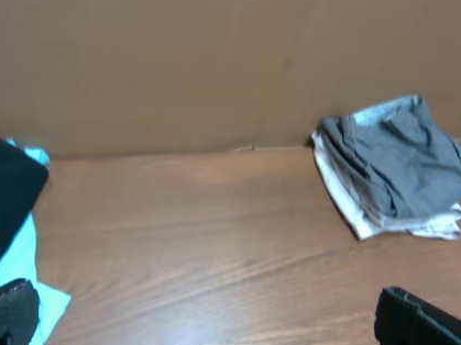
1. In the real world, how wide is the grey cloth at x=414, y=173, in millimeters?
Approximately 270 mm.
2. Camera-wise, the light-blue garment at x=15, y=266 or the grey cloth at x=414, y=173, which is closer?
That would be the light-blue garment.
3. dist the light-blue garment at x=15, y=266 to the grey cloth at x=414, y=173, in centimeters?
About 76.3 cm.
